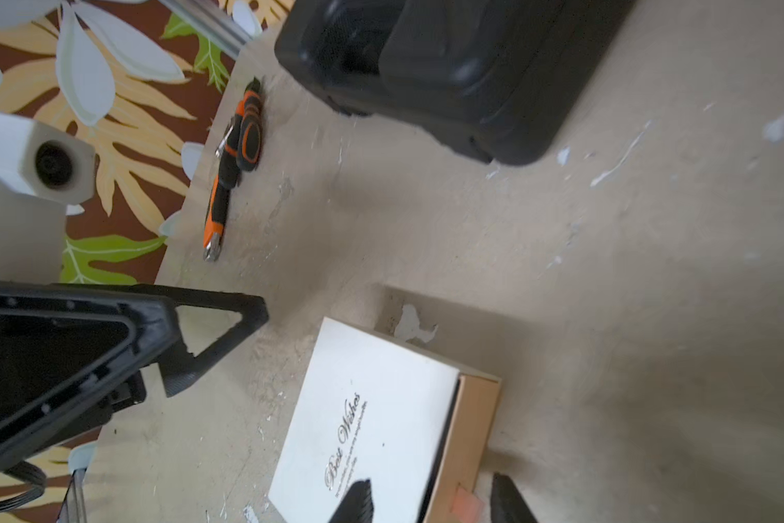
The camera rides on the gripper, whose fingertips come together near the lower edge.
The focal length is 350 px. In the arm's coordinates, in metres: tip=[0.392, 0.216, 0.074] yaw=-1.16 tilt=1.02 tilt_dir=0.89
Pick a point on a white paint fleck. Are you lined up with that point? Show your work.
White paint fleck: pixel (776, 130)
Spot straight below the gripper: (519, 486)
Gap right in the picture ≈ 0.104 m
Gap up in the picture ≈ 0.105 m
Picture right, in the arm's axes = (cos(yaw), sin(yaw)) = (cos(-1.16), sin(-1.16)) = (0.399, -0.917)
Picture up, in the arm's axes = (-sin(yaw), cos(yaw)) = (0.917, 0.399)
Move = gap right · picture right + gap up · picture up = 0.104 · (0.399, -0.917) + 0.105 · (0.917, 0.399) = (0.138, -0.053) m
Target = tip + move = (0.392, 0.216) + (0.138, -0.053) = (0.530, 0.163) m
Distance to move = √(0.138² + (-0.053)²) = 0.148 m
Lined up (within 0.02 m)? 0.148 ≥ 0.02, so no
